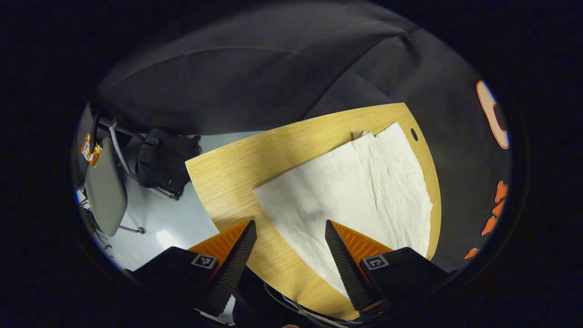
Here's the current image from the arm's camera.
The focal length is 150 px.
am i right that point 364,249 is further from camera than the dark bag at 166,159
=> no
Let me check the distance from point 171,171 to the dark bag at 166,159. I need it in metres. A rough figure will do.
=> That's roughly 0.10 metres.
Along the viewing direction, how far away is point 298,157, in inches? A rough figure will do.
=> Point 298,157 sits about 8 inches away.
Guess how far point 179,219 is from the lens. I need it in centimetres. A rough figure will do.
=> It's roughly 68 centimetres from the lens.
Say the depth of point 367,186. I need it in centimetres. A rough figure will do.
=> About 23 centimetres from the camera.
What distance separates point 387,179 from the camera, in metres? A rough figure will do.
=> Depth: 0.26 metres.
